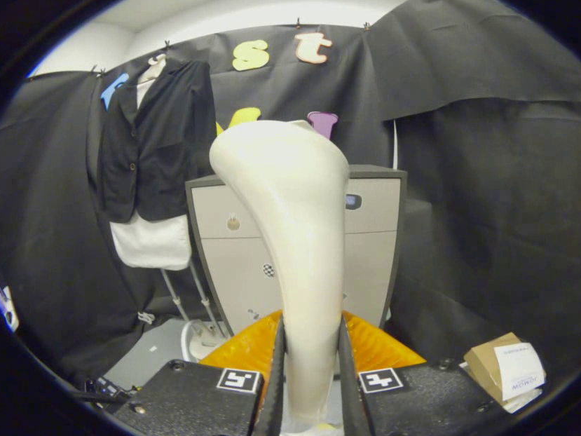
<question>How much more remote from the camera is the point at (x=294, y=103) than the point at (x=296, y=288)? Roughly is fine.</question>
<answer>By about 87 cm.</answer>
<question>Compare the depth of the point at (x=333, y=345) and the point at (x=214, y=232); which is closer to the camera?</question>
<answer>Pretty sure it's the point at (x=333, y=345).</answer>
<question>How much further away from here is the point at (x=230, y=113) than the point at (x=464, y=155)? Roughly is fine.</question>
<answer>Depth difference is 47 cm.</answer>
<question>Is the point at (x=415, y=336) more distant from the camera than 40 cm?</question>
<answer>yes</answer>
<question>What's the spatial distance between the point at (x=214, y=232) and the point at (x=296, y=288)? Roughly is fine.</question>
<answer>Close to 45 cm.</answer>
